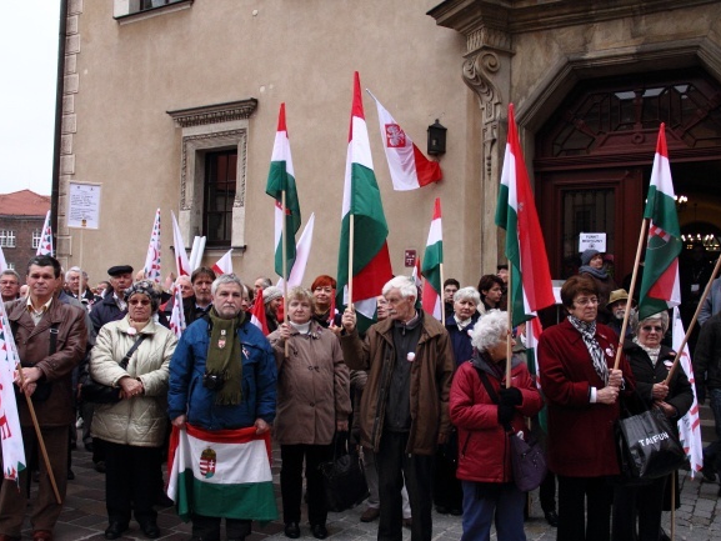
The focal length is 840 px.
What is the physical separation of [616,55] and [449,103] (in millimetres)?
2203

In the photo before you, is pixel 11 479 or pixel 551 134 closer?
pixel 11 479

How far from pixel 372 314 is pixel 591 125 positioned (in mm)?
5870

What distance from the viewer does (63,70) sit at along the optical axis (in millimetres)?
15541

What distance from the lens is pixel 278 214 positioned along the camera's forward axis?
20.8ft

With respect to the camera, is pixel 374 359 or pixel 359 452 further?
pixel 359 452

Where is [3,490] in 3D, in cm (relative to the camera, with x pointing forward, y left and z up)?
(546, 234, -144)

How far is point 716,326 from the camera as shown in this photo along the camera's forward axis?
7397 mm

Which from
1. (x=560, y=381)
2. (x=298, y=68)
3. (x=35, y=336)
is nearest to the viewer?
(x=560, y=381)

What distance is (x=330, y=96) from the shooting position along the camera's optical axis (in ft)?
40.1

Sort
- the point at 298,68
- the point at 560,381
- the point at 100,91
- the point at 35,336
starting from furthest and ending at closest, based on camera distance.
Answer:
the point at 100,91
the point at 298,68
the point at 35,336
the point at 560,381

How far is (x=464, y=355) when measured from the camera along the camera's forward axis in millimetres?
6268

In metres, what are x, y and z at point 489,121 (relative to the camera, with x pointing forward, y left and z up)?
(10.50, -1.61, 1.86)

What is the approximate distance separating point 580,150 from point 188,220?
648 cm

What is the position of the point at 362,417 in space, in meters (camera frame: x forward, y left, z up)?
(5.31, -0.02, -0.93)

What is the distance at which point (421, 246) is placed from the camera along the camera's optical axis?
441 inches

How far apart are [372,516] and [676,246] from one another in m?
2.88

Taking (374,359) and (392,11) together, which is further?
(392,11)

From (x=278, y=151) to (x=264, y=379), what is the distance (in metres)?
1.72

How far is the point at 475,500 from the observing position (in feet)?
15.6

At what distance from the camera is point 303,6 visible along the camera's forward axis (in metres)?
12.5

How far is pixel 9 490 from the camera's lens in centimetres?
548

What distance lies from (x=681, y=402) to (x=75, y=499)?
4.62m
